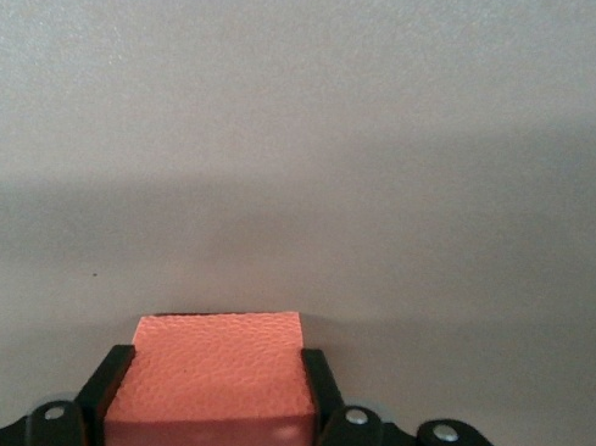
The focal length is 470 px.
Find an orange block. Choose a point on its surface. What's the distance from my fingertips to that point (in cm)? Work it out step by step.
Where the fingertips would meet: at (217, 384), depth ≈ 16.4 cm
Orange block: at (212, 408), depth ≈ 12.5 cm
Forward = object depth - fingertip depth = 12.5 - 16.4 = -3.9 cm
Right of the fingertips ≈ 0.1 cm
Down from the fingertips ≈ -0.8 cm
Total distance = sqrt(forward^2 + right^2 + down^2) = sqrt((-3.9)^2 + 0.1^2 + (-0.8)^2) = 4.0 cm
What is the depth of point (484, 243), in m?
0.16
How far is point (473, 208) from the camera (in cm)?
15.9
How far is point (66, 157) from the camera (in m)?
0.17
